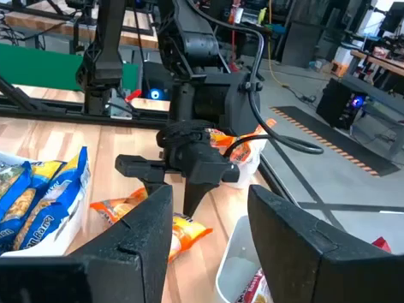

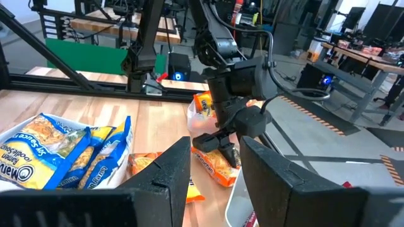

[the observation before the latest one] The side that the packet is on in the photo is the left.
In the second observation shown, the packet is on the left.
